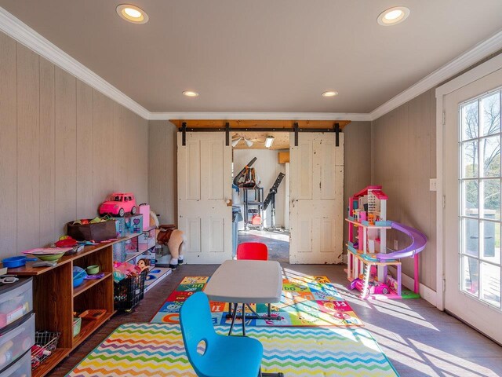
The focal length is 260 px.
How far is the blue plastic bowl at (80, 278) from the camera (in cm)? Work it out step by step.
Endpoints: (76, 266), (76, 287)
True size: about 18.5 cm
Size in the image = 287 - 266 = 21 px
Depth = focal length * true size / size in the image = 260 * 18.5 / 21 = 229.0 cm
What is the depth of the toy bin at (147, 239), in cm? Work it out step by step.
Endpoints: (146, 230), (146, 249)
True size: about 27.6 cm
Size in the image = 249 - 230 = 19 px
Depth = focal length * true size / size in the image = 260 * 27.6 / 19 = 377.7 cm
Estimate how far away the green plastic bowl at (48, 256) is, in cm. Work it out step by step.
Endpoints: (32, 254), (64, 252)
True size: about 22.9 cm
Size in the image = sqrt((64 - 32)^2 + (254 - 252)^2) = 32 px
Depth = focal length * true size / size in the image = 260 * 22.9 / 32 = 186.1 cm
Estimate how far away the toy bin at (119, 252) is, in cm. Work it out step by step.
Endpoints: (119, 241), (120, 262)
True size: about 23.4 cm
Size in the image = sqrt((120 - 119)^2 + (262 - 241)^2) = 21 px
Depth = focal length * true size / size in the image = 260 * 23.4 / 21 = 289.7 cm
